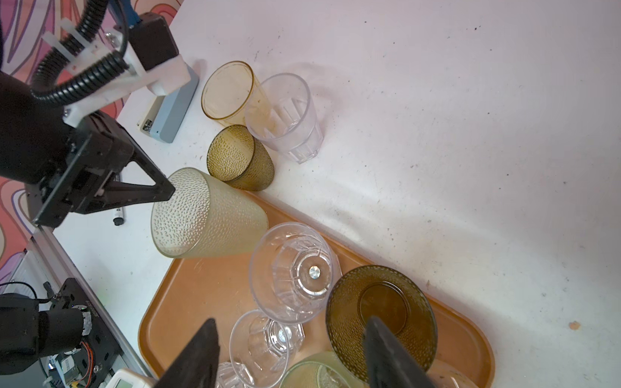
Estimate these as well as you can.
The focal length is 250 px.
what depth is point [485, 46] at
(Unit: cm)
About 32.1 cm.

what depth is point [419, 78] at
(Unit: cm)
About 33.6 cm.

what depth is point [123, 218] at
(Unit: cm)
About 44.5 cm.

